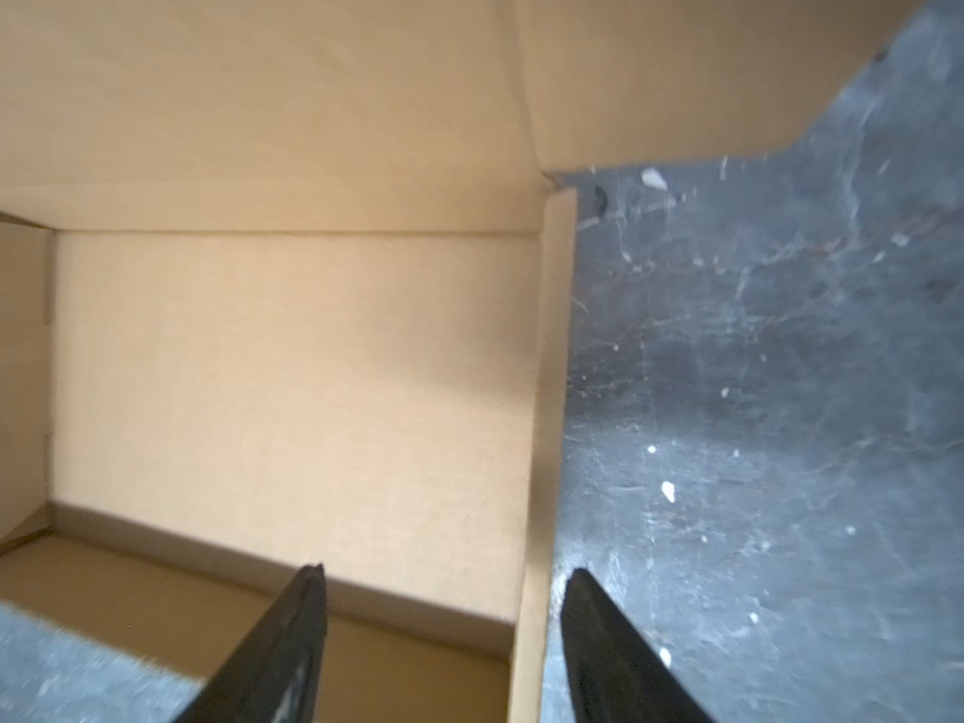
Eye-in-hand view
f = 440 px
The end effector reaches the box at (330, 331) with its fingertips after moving 5cm to the left, 0cm up and 11cm forward.
